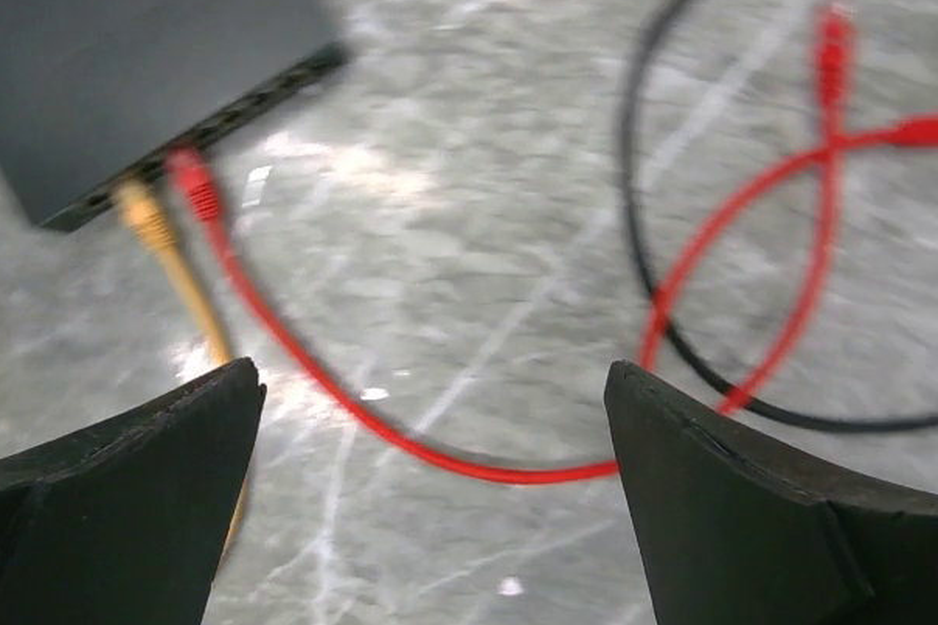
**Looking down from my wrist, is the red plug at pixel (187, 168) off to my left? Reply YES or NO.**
YES

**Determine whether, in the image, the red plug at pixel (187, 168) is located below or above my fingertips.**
above

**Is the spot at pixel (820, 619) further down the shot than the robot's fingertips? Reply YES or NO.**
YES

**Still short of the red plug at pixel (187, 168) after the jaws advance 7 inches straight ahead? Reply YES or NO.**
NO

